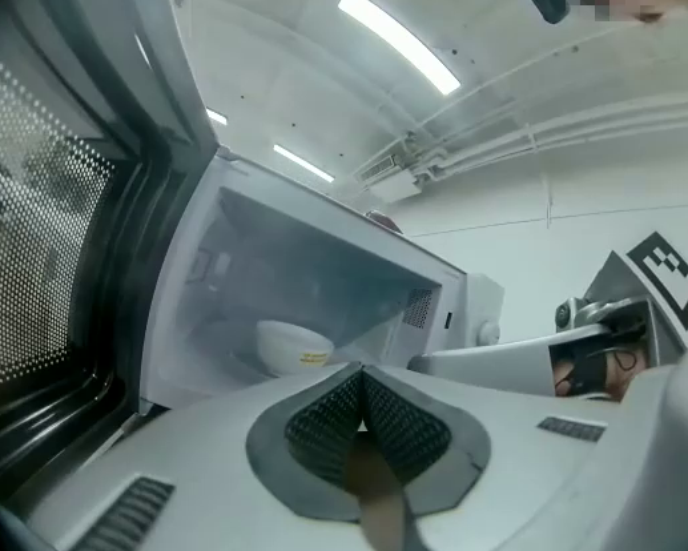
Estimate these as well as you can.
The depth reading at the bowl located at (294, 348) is 0.20 meters.
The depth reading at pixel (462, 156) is 1.89 meters.
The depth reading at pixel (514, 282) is 1.47 meters.
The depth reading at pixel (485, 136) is 1.84 meters.
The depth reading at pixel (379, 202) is 4.00 meters.
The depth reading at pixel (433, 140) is 2.30 meters.
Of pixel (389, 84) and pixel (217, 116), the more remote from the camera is pixel (217, 116).
